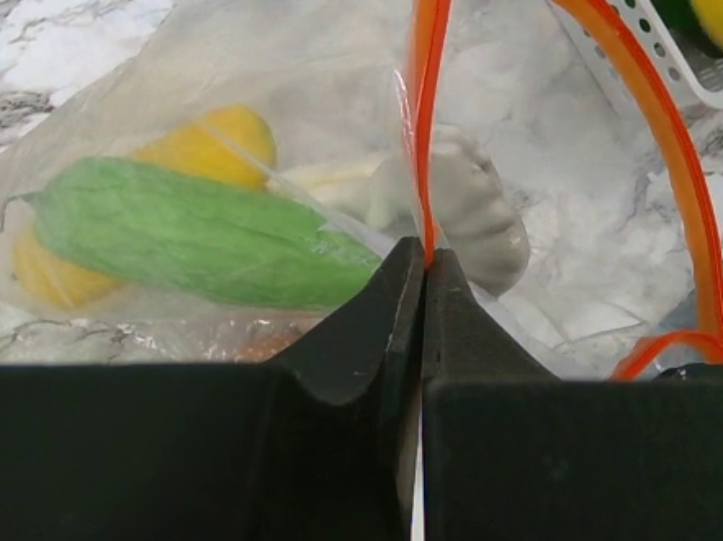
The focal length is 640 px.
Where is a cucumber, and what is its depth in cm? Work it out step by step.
Location: (131, 221)
Endpoints: (186, 291), (212, 182)
Apparent span = sqrt((212 - 186)^2 + (291 - 182)^2) = 112 px
True span: about 4.1 cm
Distance from the camera = focal length * true span / apparent span = 640 * 4.1 / 112 = 23.4 cm
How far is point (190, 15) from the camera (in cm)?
32.9
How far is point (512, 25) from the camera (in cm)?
38.5
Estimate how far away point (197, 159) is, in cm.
26.1
